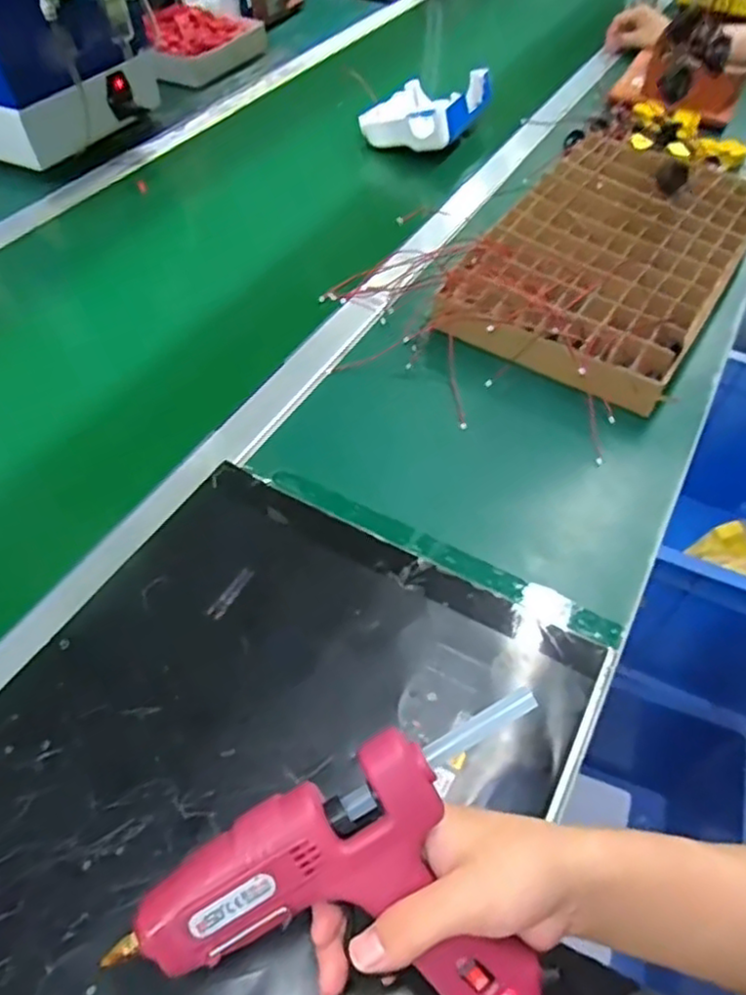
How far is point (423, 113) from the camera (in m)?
0.959
